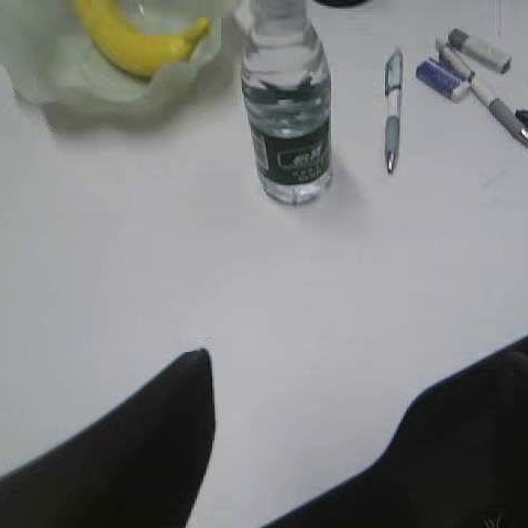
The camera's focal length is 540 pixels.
Looking at this wrist-camera photo, should the end effector go up or down to be pointed right at the bottle? Use a full sentence. Answer: In my own camera frame, to point at the bottle I have to go up.
Looking at this wrist-camera photo, should the end effector go up or down to be pointed right at the banana? Use a full sentence. Answer: In my own camera frame, to point at the banana I have to go up.
Do you need to move left to be aligned with the banana? Answer: yes
Which way should I jog the tool to line it up with the bottle, left or right? Use a full sentence. Answer: The bottle is positioned to the gripper's left.
